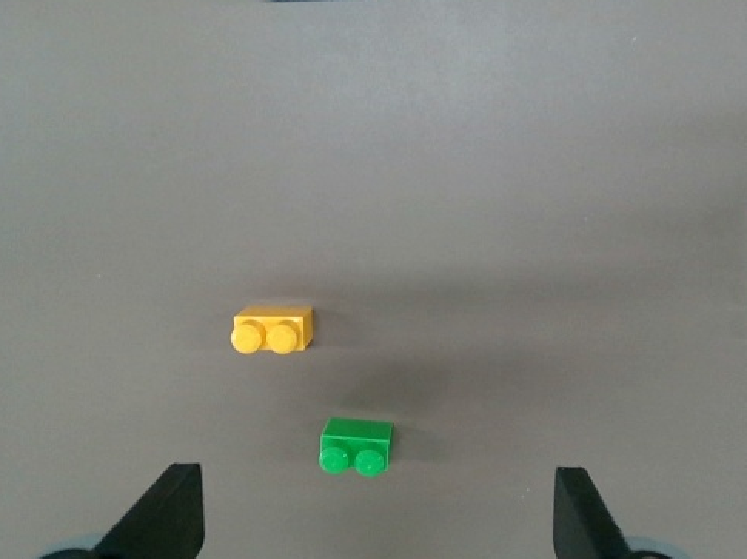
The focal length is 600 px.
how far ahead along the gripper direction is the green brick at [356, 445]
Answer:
14 inches from the fingertips.
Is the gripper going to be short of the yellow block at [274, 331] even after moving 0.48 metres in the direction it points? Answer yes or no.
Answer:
No
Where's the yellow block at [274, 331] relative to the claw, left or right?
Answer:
I'm going with left.
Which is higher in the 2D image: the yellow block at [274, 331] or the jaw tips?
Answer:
In the 2D image, the yellow block at [274, 331] appears higher than the jaw tips.
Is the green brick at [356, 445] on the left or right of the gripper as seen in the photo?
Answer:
From what I can see, left.
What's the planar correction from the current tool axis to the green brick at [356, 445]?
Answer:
Move 2 inches to the left and 6 inches down.
